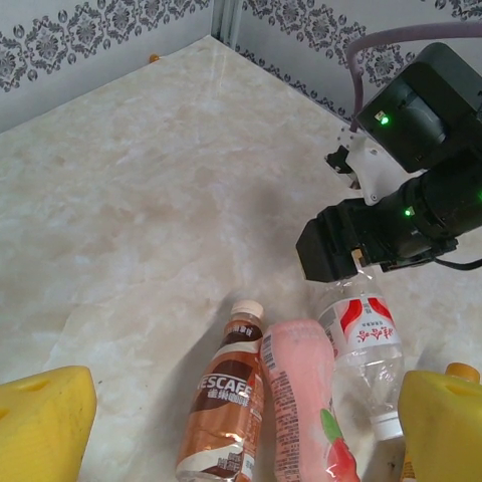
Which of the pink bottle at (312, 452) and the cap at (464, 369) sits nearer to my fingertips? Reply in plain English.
Looks like the pink bottle.
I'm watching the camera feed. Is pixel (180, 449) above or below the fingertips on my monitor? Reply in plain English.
Pixel (180, 449) appears below the fingertips in the photo.
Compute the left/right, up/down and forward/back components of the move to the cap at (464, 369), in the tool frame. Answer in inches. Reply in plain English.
Using the gripper's own axes, the move from the fingertips to the cap at (464, 369) is 8.2 in to the right, 7.9 in down and 8.6 in forward.
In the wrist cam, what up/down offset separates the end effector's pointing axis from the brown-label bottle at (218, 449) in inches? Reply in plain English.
Estimate: 7.3 in down.
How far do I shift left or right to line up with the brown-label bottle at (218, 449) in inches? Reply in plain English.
Best guess: 0.8 in to the left.
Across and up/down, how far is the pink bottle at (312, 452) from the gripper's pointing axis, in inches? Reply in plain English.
Shift 1.9 in to the right and 7.6 in down.
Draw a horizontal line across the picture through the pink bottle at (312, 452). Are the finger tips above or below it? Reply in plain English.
In the picture, the finger tips are above the pink bottle at (312, 452).
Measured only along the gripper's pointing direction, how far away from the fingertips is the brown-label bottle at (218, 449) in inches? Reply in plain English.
The brown-label bottle at (218, 449) is 4.7 in ahead.
